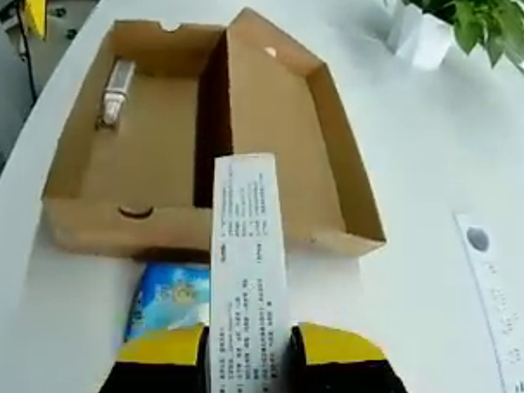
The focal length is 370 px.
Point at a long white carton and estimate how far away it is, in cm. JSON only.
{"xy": [248, 328], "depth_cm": 11.4}
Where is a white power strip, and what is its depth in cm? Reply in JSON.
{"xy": [505, 324], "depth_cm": 33.9}
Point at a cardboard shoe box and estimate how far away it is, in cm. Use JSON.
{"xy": [268, 104], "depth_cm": 41.5}
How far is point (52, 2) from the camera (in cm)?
210.7
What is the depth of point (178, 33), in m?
0.459
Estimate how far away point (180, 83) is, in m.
0.506
